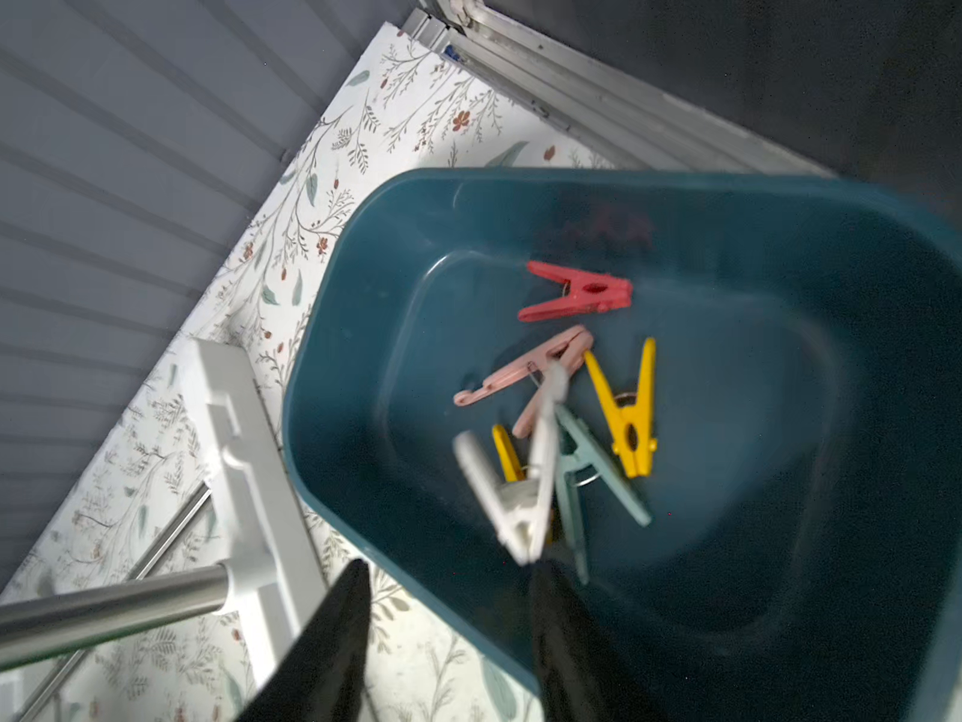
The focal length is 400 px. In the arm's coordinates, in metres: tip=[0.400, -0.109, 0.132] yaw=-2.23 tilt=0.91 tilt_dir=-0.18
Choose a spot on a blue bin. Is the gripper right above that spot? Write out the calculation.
Blue bin: at (333, 311)
Where the gripper would land: (575, 546)
Gap right in the image ≈ -0.114 m
Gap up in the image ≈ 0.111 m
Image right, in the arm's axes = (cos(yaw), sin(yaw)) = (cos(-2.23), sin(-2.23)) = (-0.612, -0.790)
Image up, in the arm's axes = (-sin(yaw), cos(yaw)) = (0.790, -0.612)
Move = gap right × image right + gap up × image up = -0.114 × (-0.612, -0.790) + 0.111 × (0.790, -0.612) = (0.157, 0.022) m
New position = tip + move = (0.400, -0.109) + (0.157, 0.022) = (0.557, -0.087) m
Distance to move = √(0.157² + 0.022²) = 0.159 m
Lined up (within 0.02 m)? 0.159 ≥ 0.02, so no
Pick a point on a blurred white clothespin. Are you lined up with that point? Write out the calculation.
Blurred white clothespin: at (520, 494)
Where the gripper would land: (575, 546)
Gap right in the image ≈ -0.013 m
Gap up in the image ≈ 0.020 m
Image right, in the arm's axes = (cos(yaw), sin(yaw)) = (cos(-2.23), sin(-2.23)) = (-0.612, -0.790)
Image up, in the arm's axes = (-sin(yaw), cos(yaw)) = (0.790, -0.612)
Move = gap right × image right + gap up × image up = -0.013 × (-0.612, -0.790) + 0.020 × (0.790, -0.612) = (0.024, -0.002) m
New position = tip + move = (0.400, -0.109) + (0.024, -0.002) = (0.424, -0.111) m
Distance to move = √(0.024² + (-0.002)²) = 0.024 m
Lined up (within 0.02 m)? 0.024 ≥ 0.02, so no
